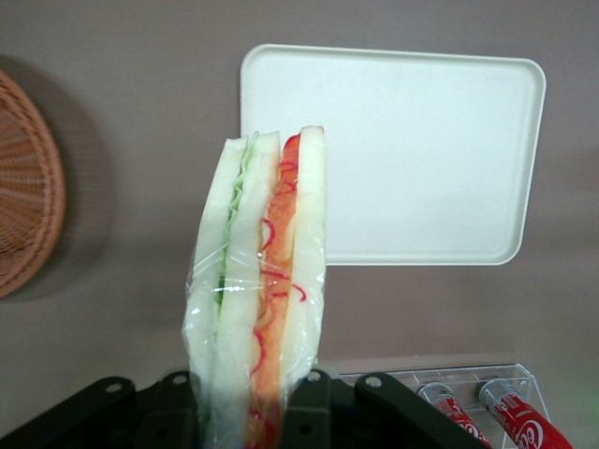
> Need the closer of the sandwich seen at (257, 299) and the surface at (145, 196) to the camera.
The sandwich seen at (257, 299).
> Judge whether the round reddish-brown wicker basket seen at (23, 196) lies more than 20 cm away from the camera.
Yes.
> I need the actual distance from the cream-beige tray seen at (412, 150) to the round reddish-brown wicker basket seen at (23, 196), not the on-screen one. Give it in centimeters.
Around 47.8 cm.
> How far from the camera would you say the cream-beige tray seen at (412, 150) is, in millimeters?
467 mm, roughly.
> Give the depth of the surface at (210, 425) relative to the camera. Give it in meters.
It's 0.105 m away.
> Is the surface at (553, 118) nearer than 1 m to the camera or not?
Yes.
